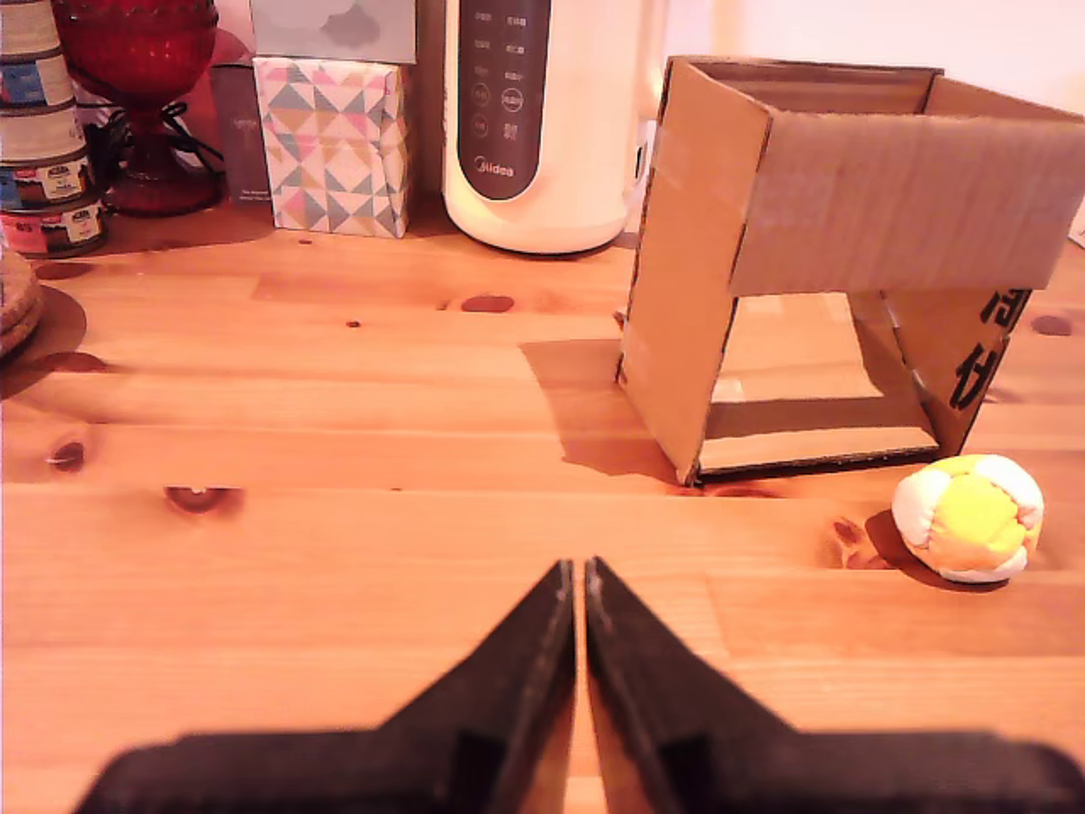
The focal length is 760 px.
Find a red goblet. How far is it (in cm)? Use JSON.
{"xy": [141, 70], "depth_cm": 51.8}
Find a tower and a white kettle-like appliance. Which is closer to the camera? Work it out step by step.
Tower: at (848, 223), depth: about 30.3 cm
White kettle-like appliance: at (543, 119), depth: about 51.6 cm
Compare the depths: 30.3 < 51.6
Answer: tower
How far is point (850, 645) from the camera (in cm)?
29.9
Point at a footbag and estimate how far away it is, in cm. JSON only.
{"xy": [967, 518], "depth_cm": 31.5}
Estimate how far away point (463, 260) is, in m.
0.583
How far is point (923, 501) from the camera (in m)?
0.327
